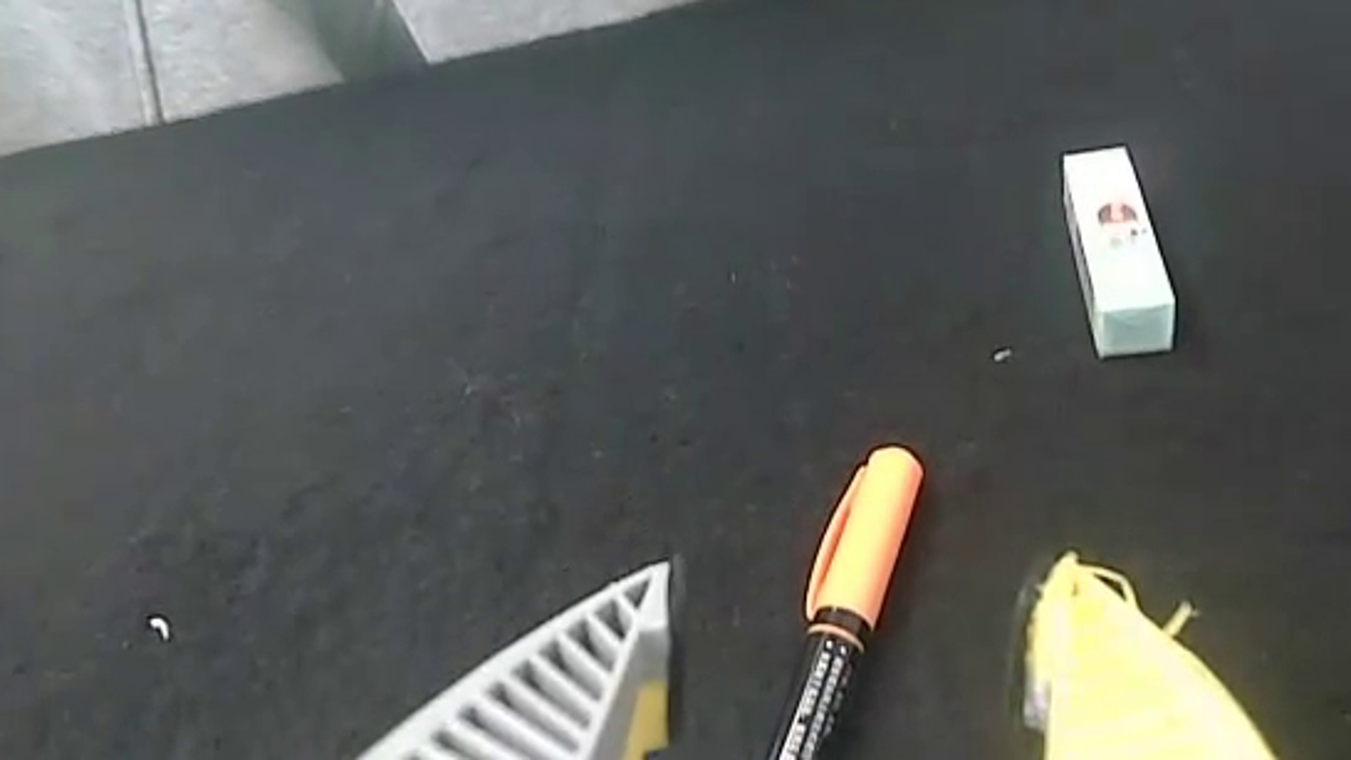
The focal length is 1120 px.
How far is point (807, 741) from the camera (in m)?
0.21
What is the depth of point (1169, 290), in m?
0.25
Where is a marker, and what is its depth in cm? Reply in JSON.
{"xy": [862, 538], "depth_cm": 23.0}
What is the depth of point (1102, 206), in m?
0.28
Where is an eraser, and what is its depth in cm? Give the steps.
Location: (1127, 285)
Endpoints: (1078, 261), (1157, 243)
Size in the image = sqrt((1157 - 1078)^2 + (261 - 243)^2) = 81 px
Physical size: about 1.8 cm
Depth = focal length * physical size / size in the image = 1120 * 1.8 / 81 = 24.9 cm
